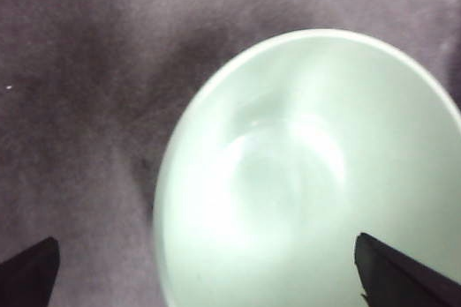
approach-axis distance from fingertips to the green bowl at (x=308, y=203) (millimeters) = 72
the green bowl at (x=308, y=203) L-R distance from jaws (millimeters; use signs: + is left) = -48
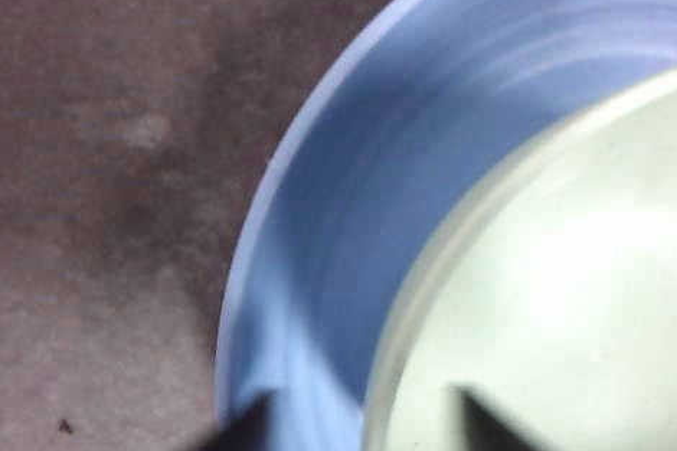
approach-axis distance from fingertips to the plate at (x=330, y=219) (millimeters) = 31
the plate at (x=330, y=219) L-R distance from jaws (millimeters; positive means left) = +9
